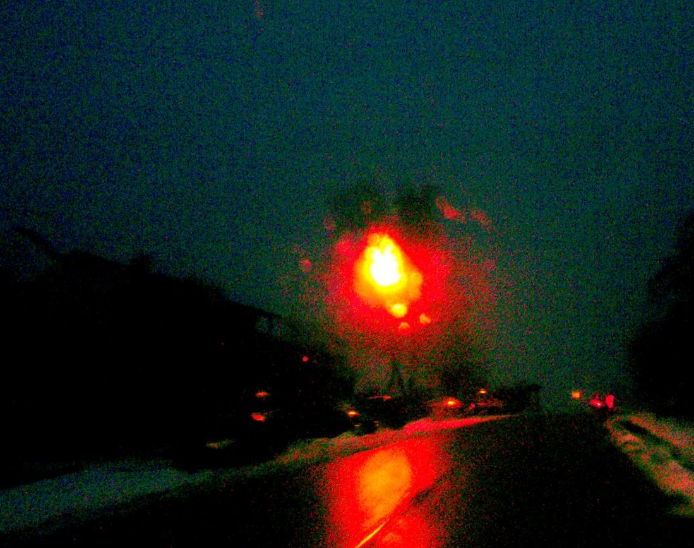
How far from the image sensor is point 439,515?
7.17 meters

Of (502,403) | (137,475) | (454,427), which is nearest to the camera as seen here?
(137,475)

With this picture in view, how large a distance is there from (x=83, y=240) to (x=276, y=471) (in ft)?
35.1

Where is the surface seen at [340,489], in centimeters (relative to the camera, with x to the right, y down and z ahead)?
(-12, 327, 939)

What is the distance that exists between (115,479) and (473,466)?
624 cm

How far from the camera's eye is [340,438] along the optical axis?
18.5 meters

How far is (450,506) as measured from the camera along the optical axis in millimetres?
7564

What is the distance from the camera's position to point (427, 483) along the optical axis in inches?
377

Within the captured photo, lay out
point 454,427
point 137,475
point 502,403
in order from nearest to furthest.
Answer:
point 137,475 < point 454,427 < point 502,403

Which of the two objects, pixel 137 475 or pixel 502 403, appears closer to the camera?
pixel 137 475

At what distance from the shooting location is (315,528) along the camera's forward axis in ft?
22.7

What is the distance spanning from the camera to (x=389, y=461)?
13.6 m

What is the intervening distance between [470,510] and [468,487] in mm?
1709

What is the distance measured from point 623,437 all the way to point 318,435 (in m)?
9.89

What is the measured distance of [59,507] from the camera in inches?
314

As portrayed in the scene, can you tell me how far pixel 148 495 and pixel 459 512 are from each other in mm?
4459

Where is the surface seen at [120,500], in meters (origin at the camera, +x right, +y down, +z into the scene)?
(-2.87, 2.94, 8.59)

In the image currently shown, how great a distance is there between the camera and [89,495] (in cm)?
907

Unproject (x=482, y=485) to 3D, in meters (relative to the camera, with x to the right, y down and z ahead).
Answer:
(2.12, 3.34, 9.36)

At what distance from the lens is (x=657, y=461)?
982 centimetres

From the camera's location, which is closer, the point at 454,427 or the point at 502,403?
the point at 454,427

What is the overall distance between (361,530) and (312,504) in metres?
1.97
